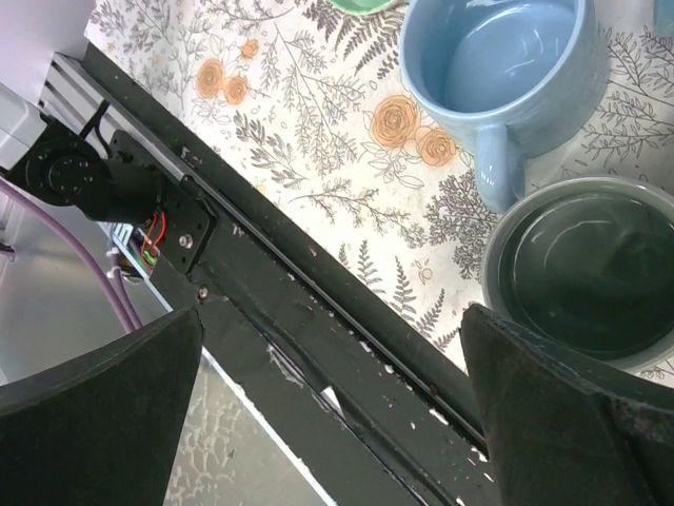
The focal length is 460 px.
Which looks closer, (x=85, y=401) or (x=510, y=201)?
(x=85, y=401)

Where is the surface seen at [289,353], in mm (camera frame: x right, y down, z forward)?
(-41, 86, 390)

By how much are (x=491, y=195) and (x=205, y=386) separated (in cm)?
33.5

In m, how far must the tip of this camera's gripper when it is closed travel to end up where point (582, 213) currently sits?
0.179

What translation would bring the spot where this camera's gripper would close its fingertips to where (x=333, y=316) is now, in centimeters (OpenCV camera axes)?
(-0.1, 3.2, 22.0)

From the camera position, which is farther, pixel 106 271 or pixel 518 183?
pixel 106 271

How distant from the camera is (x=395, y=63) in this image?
34.4cm

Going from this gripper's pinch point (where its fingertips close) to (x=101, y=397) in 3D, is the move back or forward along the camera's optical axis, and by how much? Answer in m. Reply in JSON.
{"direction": "back", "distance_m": 0.063}

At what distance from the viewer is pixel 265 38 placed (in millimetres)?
414

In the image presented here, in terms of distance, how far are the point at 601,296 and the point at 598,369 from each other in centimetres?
20.2

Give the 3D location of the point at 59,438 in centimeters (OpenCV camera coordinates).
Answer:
(-4.5, 3.0, 7.3)

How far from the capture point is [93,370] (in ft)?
0.292

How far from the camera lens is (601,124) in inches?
10.66

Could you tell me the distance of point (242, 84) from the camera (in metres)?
0.428

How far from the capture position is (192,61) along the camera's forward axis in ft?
1.537

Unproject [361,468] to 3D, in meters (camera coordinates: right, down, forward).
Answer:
(0.019, 0.166, 0.349)

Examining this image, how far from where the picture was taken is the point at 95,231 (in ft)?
1.853

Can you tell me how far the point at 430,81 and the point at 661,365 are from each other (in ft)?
0.688

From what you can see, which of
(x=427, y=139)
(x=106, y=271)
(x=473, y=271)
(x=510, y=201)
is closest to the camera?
(x=510, y=201)

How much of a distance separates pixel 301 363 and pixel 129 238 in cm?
27.3

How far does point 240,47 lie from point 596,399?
1.443 feet

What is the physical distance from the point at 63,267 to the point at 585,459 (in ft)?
2.172

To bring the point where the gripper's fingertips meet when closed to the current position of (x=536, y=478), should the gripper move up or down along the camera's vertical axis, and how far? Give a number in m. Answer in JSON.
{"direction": "down", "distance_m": 0.027}

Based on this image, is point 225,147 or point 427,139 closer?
point 427,139

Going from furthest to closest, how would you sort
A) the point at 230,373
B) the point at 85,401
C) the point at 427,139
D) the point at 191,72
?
1. the point at 191,72
2. the point at 230,373
3. the point at 427,139
4. the point at 85,401

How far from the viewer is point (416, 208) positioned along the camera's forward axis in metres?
0.333

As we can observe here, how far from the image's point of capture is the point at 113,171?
17.00 inches
